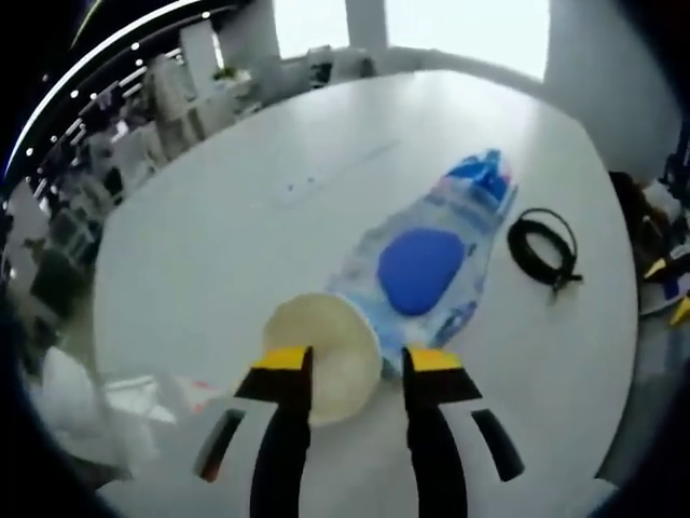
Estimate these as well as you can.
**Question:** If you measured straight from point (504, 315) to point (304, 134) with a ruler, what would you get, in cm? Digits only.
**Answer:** 51.1

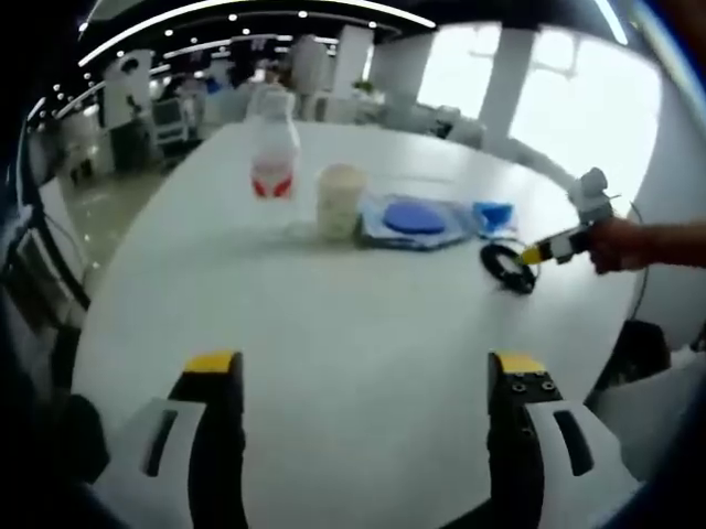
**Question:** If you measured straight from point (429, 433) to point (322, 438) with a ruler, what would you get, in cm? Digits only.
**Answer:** 8.3

